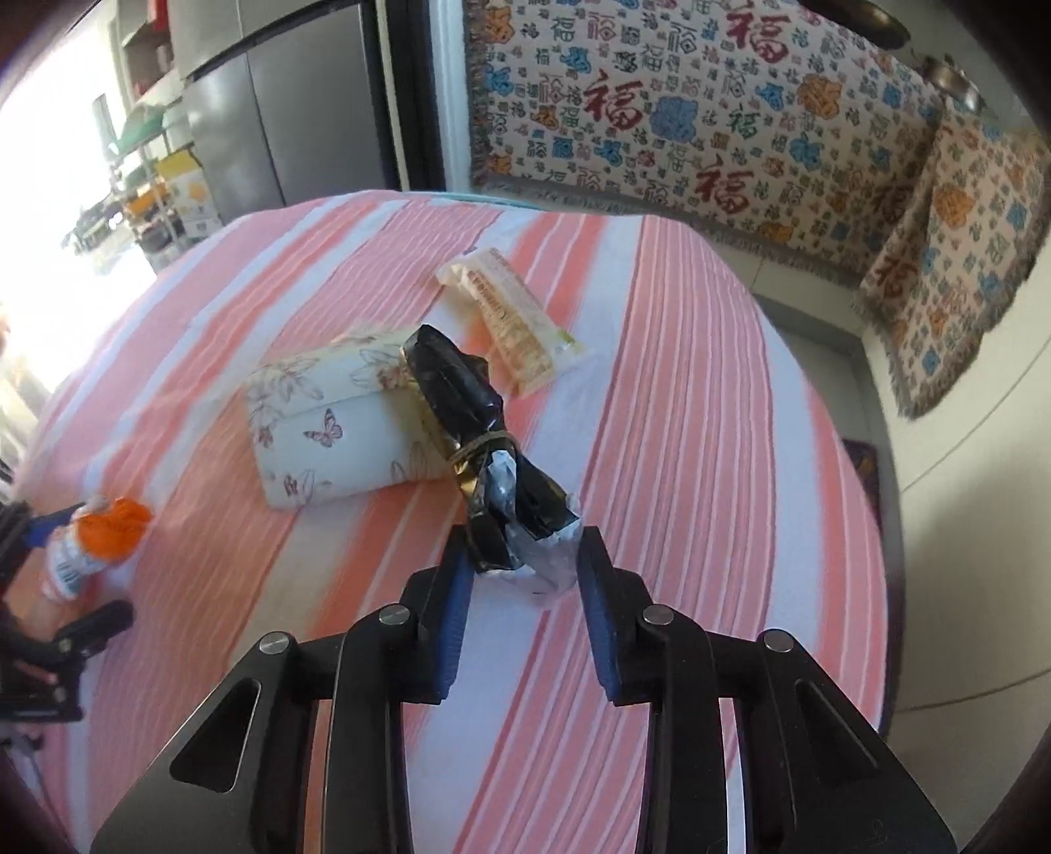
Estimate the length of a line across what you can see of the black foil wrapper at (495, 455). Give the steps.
True size: about 6.7 cm
Endpoints: (454, 344), (536, 563)
Size in the image = sqrt((536 - 454)^2 + (563 - 344)^2) = 234 px
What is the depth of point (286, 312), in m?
0.213
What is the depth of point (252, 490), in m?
0.151
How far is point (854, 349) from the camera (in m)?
0.764
